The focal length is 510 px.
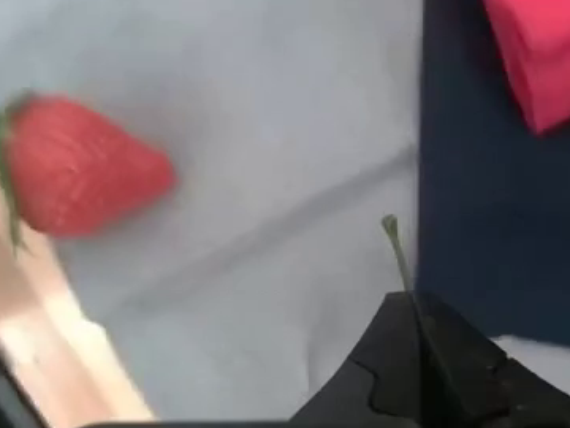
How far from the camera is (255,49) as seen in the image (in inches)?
5.03

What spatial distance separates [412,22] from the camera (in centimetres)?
11.7

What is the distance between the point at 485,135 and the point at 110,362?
0.117 metres

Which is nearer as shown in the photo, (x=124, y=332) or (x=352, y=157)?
(x=352, y=157)

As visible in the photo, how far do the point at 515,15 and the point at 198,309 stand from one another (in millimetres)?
103

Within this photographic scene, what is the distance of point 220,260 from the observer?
0.137 m

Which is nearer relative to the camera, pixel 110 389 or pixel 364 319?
pixel 364 319

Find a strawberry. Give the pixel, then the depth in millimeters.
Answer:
[83, 165], 121 millimeters

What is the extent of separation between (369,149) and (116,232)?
2.77 inches

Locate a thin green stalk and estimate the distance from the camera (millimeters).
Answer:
(399, 256), 125 millimeters

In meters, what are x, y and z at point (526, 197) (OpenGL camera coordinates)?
(0.056, 0.004, -0.113)

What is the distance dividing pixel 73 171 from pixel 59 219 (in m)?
0.012

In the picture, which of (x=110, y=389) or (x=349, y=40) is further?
(x=110, y=389)

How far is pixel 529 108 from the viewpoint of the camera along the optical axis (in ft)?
0.340

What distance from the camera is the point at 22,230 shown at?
0.151m

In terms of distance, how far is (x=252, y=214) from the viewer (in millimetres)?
134

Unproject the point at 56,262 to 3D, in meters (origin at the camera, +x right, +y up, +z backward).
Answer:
(-0.061, -0.013, -0.150)

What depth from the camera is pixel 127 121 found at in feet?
0.454

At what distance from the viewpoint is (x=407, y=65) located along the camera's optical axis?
4.67 inches
